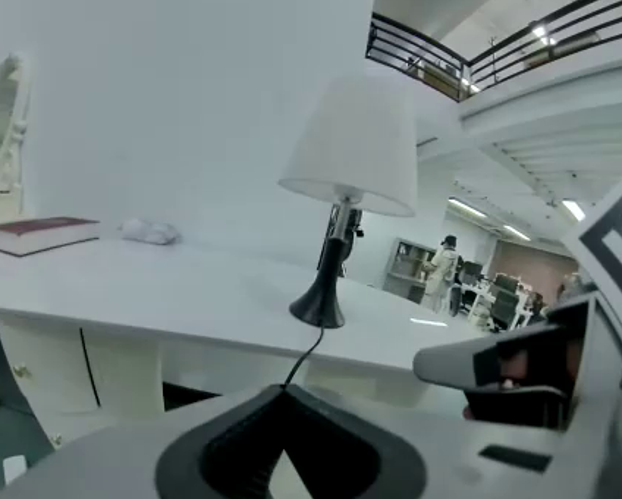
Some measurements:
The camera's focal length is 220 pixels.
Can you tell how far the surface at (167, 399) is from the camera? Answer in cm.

roughly 73.7 cm

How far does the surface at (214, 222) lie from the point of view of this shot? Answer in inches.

roughly 27.7 in

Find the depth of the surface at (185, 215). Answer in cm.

roughly 67.8 cm

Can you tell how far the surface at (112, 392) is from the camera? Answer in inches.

roughly 11.2 in

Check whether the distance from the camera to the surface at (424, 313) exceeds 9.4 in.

yes

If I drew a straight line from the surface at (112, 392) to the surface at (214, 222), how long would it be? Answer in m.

roughly 0.575 m

